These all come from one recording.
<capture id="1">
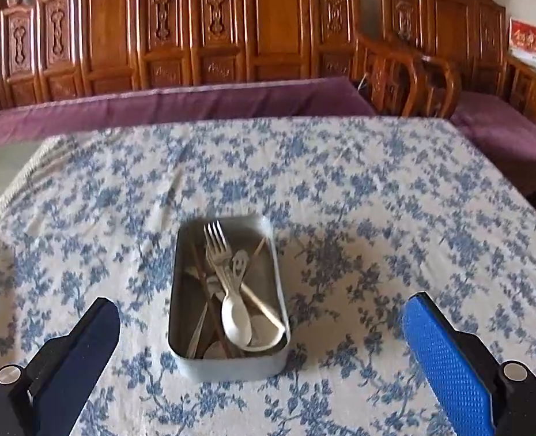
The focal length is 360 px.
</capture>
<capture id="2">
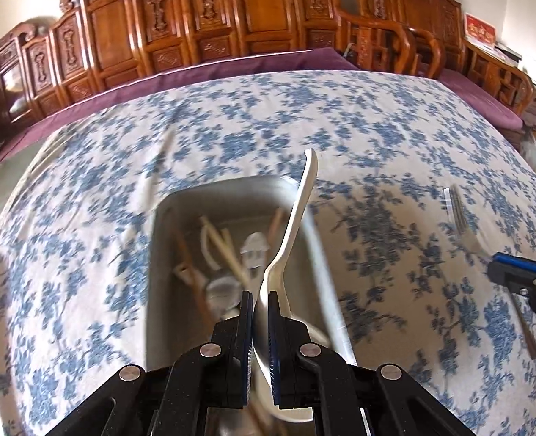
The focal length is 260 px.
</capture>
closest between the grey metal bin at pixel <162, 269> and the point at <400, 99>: grey metal bin at pixel <162, 269>
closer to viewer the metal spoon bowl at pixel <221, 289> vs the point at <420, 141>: metal spoon bowl at pixel <221, 289>
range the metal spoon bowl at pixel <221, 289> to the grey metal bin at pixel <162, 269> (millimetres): 50
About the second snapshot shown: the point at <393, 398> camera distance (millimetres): 52
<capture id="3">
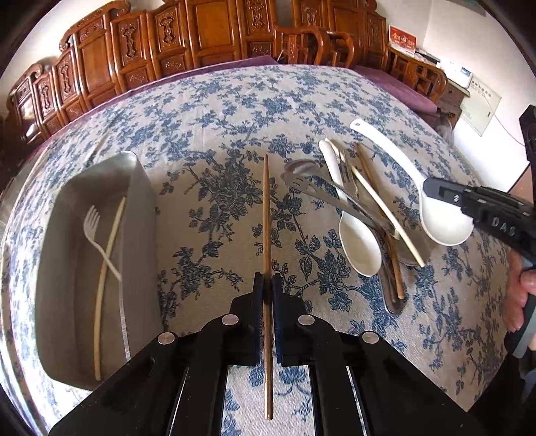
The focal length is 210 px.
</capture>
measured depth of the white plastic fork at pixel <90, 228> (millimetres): 163
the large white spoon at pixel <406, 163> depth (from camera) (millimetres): 156
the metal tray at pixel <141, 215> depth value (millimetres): 149
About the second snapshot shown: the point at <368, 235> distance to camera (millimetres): 241
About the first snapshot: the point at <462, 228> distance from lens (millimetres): 533
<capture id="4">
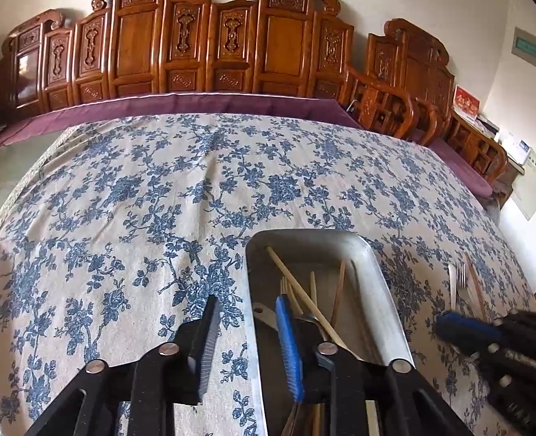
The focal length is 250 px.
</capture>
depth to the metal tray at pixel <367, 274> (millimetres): 223
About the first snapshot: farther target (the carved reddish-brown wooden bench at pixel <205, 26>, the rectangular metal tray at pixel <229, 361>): carved reddish-brown wooden bench
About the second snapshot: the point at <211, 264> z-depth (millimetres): 207
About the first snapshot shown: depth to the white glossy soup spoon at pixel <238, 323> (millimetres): 364
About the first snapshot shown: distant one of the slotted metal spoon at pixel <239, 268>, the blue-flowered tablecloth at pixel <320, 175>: blue-flowered tablecloth
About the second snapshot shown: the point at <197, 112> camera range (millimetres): 419
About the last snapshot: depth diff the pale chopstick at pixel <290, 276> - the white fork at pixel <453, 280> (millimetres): -58
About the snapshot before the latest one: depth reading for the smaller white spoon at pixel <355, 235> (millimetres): 174
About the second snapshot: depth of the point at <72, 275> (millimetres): 225
